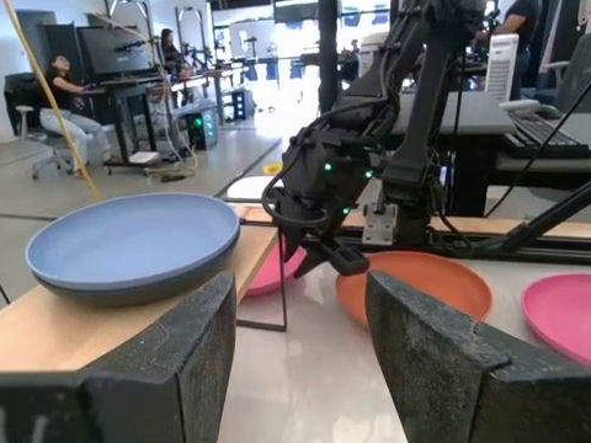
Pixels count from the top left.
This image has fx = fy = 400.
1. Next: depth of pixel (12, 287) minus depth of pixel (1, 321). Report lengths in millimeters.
I'd say 1816 mm.
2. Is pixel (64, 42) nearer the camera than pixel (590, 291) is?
no
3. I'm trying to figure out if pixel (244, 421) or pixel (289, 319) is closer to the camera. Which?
Pixel (244, 421).
